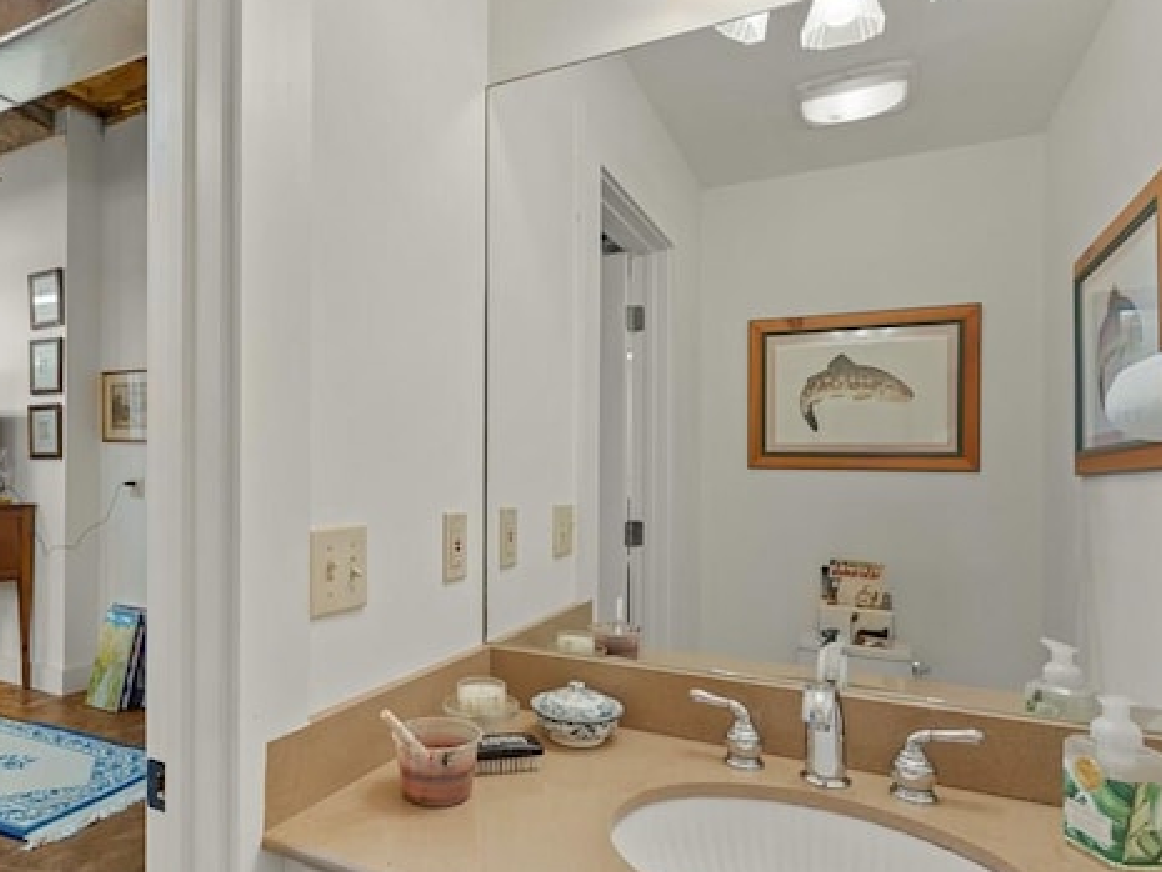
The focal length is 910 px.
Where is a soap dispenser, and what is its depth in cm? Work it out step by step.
Location: (1118, 793)
Opposite edges: (1100, 698), (1135, 868)
Size in pixels = √((1135 - 1100)² + (868 - 698)²) = 174 px
Actual size ≈ 16.4 cm
Depth = focal length × actual size / size in pixels = 910 × 16.4 / 174 = 85.8 cm
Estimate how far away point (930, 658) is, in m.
1.132
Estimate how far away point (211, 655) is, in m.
0.896
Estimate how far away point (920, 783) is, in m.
1.008
